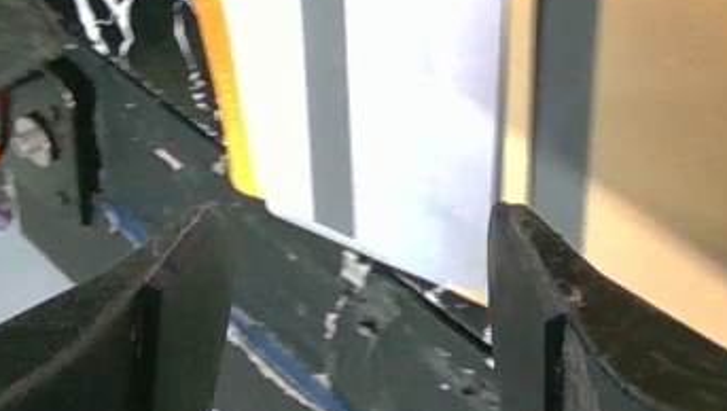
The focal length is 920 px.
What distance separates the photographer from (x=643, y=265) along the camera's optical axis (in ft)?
0.547

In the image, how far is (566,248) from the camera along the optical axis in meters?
0.119

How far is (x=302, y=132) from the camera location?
212 millimetres

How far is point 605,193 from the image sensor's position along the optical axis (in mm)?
165

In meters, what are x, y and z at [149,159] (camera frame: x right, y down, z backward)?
(-0.069, -0.015, -0.302)

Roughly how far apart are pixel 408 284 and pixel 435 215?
0.145ft

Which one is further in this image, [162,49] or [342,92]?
[162,49]

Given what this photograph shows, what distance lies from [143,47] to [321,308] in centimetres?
9.2

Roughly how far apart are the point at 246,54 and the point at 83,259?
7.34 inches

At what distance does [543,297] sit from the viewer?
0.100m

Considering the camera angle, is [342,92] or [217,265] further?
[342,92]

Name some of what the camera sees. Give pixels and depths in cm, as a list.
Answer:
- pale card (371, 62): 18.8 cm
- tan card (711, 126): 14.3 cm

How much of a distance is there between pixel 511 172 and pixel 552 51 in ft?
0.095

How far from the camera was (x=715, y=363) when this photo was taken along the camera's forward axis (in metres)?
0.080

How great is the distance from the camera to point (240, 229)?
28.2 cm

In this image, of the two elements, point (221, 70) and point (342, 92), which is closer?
point (342, 92)

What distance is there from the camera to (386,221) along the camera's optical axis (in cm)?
21.0

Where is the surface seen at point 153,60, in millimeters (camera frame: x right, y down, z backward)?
(-60, -42, -265)
